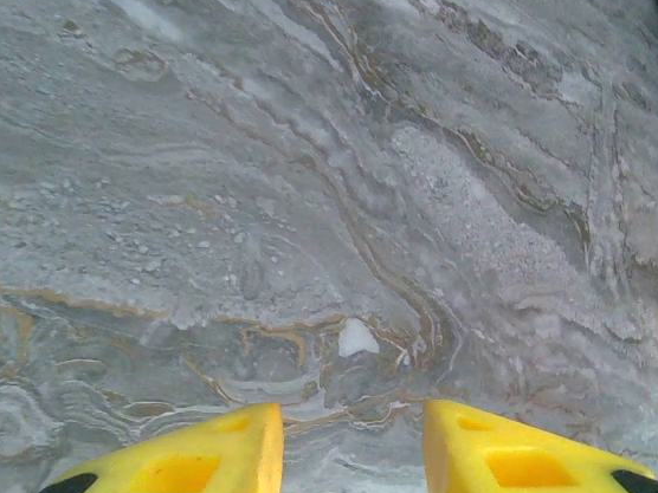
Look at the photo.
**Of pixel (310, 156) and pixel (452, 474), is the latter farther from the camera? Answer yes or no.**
No

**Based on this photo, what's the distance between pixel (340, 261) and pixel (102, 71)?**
The straight-line distance between pixel (340, 261) and pixel (102, 71) is 13.5 cm.

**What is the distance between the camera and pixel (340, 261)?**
The range from the camera to pixel (340, 261) is 22.8 cm.

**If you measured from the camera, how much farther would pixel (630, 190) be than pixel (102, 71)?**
From the viewpoint, pixel (630, 190) is farther than pixel (102, 71) by approximately 15.4 cm.

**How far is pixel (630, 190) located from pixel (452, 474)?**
Between pixel (630, 190) and pixel (452, 474), the distance is 37.3 cm.

